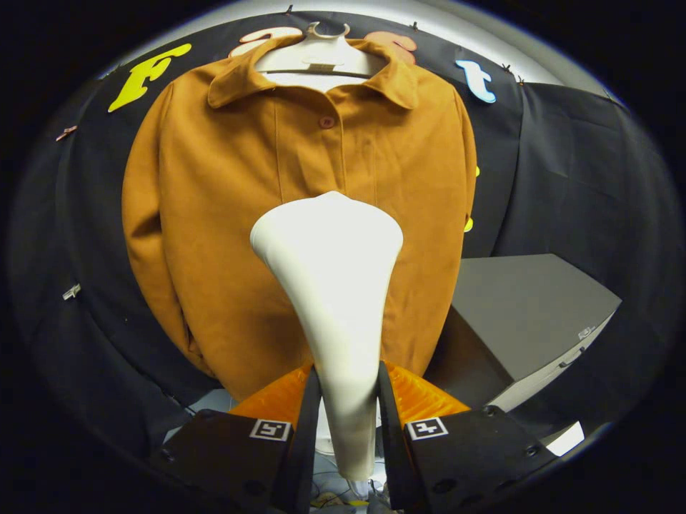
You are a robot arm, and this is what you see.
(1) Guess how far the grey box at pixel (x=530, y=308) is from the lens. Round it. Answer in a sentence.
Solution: It's roughly 28 cm from the lens.
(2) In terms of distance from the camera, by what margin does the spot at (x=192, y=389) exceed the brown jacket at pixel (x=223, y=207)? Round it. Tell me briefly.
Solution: 60 cm.
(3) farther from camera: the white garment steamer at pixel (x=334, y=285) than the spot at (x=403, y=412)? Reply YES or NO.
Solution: YES
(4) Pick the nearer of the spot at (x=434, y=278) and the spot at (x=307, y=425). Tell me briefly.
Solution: The spot at (x=307, y=425), by the look of it.
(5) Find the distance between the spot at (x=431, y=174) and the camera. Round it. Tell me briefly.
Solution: Roughly 24 cm from the viewpoint.
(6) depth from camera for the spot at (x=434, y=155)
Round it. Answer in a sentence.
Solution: It's 23 cm away.
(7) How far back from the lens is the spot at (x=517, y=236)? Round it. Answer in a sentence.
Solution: I'd say 86 cm.
